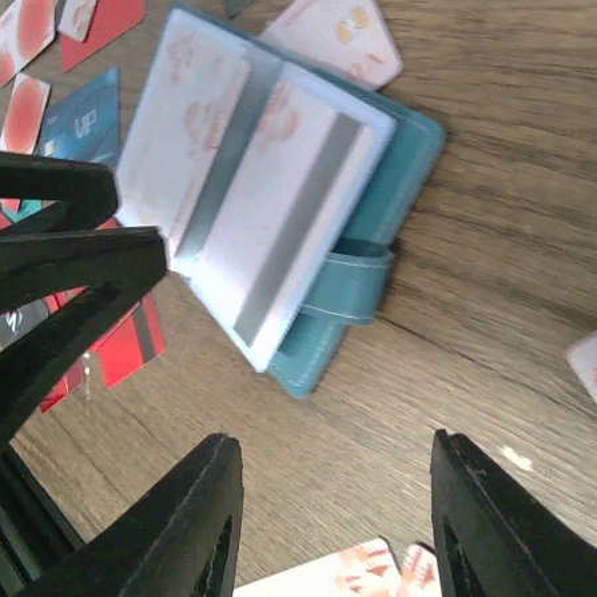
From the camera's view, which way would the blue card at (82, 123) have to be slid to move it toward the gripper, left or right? right
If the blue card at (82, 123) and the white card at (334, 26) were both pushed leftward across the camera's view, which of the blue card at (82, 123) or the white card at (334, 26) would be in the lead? the blue card
